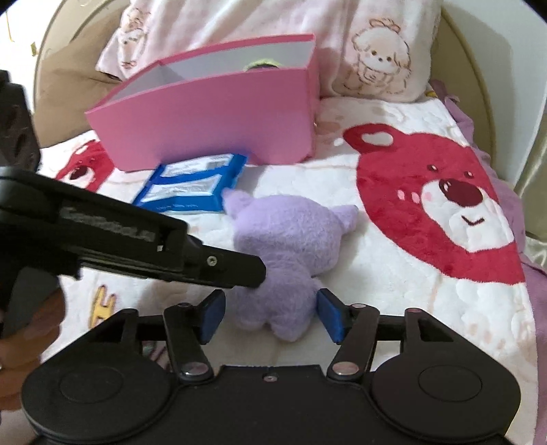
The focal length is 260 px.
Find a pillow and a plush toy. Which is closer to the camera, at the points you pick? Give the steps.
Pillow: at (376, 51), depth: about 28.1 cm
Plush toy: at (290, 233), depth: about 15.5 cm
Compare the depths: 15.5 < 28.1
Closer: plush toy
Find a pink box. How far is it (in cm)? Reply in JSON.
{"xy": [211, 120], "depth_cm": 23.4}
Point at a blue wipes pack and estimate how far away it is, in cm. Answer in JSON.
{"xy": [191, 185], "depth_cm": 23.7}
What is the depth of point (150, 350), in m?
0.152
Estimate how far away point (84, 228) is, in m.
0.061
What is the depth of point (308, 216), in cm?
15.9
